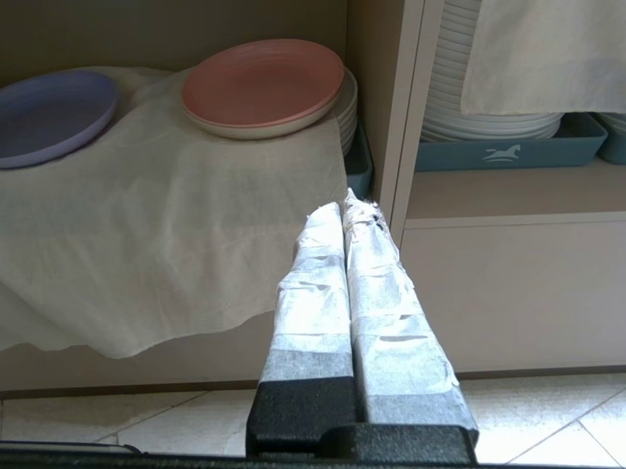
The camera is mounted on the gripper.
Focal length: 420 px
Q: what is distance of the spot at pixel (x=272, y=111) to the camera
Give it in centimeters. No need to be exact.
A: 47 centimeters, roughly.
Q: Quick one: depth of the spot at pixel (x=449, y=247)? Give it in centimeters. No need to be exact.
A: I'd estimate 49 centimeters.
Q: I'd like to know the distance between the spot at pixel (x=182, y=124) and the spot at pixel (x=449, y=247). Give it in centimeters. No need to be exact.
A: Just about 34 centimeters.
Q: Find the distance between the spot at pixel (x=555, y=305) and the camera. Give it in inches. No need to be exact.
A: Looks like 23 inches.
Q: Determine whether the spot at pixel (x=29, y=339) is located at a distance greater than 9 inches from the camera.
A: yes
